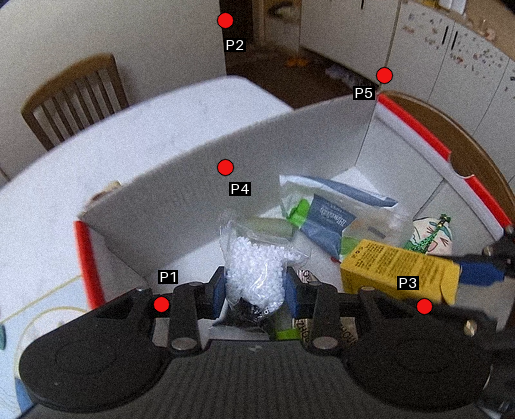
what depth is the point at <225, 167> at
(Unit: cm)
~17 centimetres

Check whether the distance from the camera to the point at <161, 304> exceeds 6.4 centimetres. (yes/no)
yes

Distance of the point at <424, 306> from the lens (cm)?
~9 centimetres

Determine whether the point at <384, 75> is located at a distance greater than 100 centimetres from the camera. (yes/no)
yes

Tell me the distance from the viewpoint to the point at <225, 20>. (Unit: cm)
~203 centimetres

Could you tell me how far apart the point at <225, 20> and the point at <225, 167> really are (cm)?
~285 centimetres

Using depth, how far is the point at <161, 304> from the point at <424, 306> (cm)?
~12 centimetres

